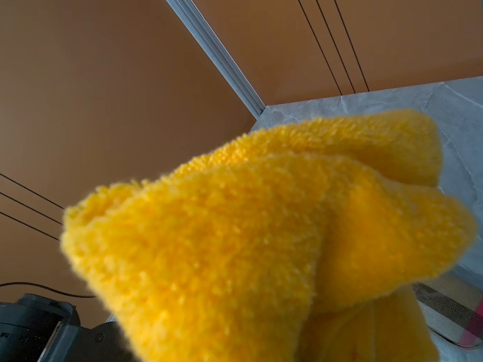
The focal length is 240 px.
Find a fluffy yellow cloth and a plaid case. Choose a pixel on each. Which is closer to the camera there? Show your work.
Fluffy yellow cloth: pixel (252, 262), depth ≈ 5.0 cm
Plaid case: pixel (459, 310), depth ≈ 23.6 cm
Compare the depths: 5.0 < 23.6
Answer: fluffy yellow cloth
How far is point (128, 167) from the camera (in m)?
0.70
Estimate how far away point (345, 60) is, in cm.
54.3
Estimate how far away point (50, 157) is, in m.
0.59
